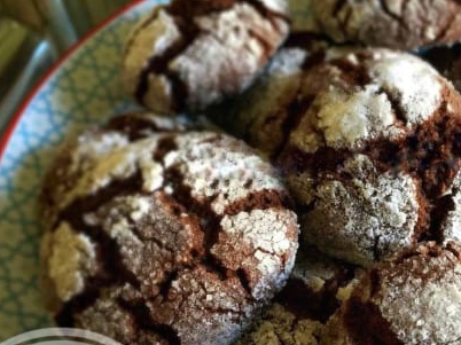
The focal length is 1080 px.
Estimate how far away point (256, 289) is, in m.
0.254
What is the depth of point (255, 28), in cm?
28.7
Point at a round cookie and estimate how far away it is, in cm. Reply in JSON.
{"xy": [170, 244], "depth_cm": 25.5}
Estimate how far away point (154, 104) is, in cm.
29.1
